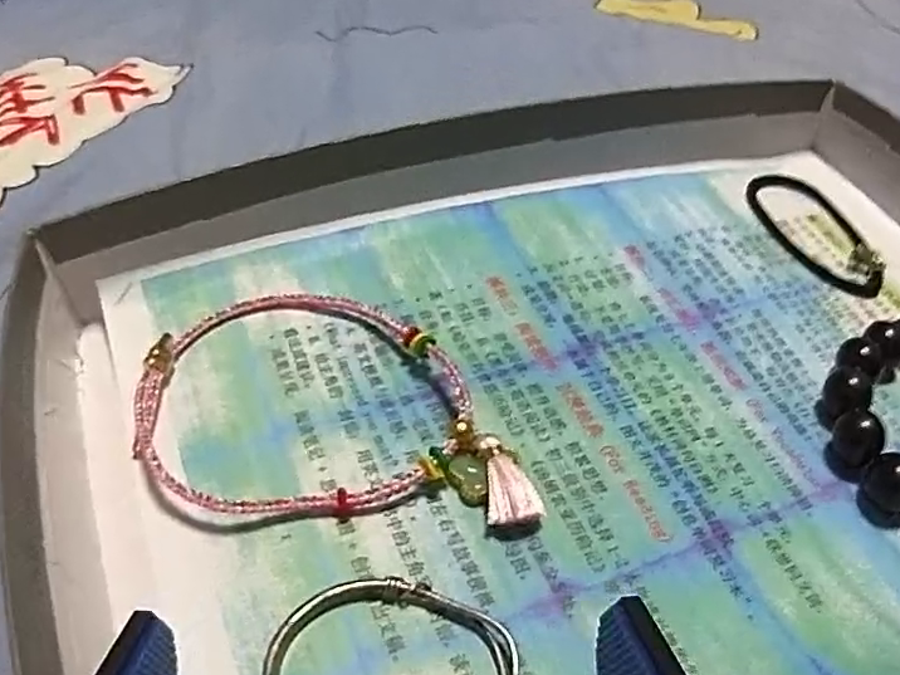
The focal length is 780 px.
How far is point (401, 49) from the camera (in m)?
0.327
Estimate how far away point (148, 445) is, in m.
0.173
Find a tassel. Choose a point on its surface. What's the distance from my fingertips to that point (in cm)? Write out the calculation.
Where the fingertips would meet: pixel (388, 627), depth ~ 13.1 cm
Tassel: pixel (512, 494), depth ~ 16.2 cm
Forward = object depth - fingertip depth = 16.2 - 13.1 = 3.1 cm
Right of the fingertips ~ 2.6 cm
Down from the fingertips ~ -2.0 cm
Straight-line distance = sqrt(forward**2 + right**2 + down**2) = sqrt(3.1**2 + 2.6**2 + (-2.0)**2) = 4.5 cm
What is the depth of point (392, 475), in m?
0.169
